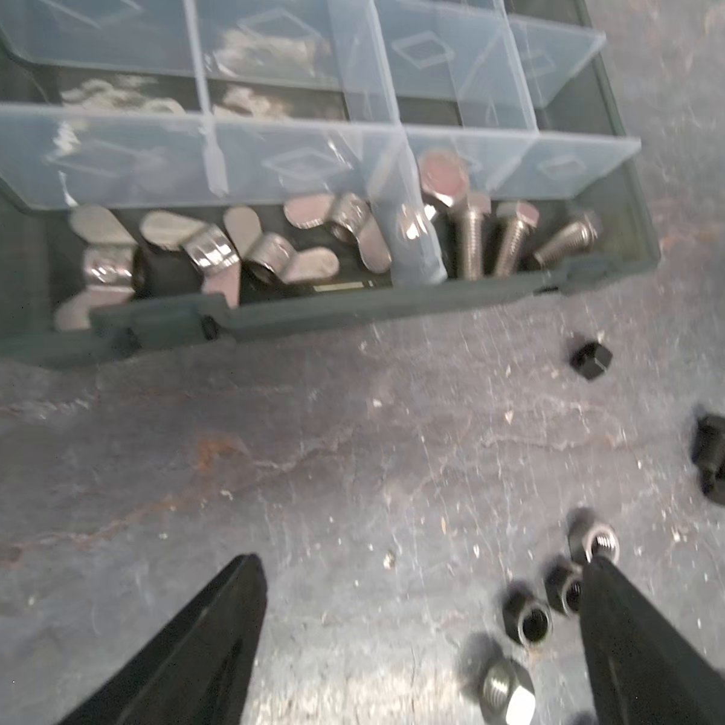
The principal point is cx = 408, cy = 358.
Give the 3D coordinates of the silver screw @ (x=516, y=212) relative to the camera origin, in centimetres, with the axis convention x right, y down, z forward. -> (5.5, -7.2, 22.5)
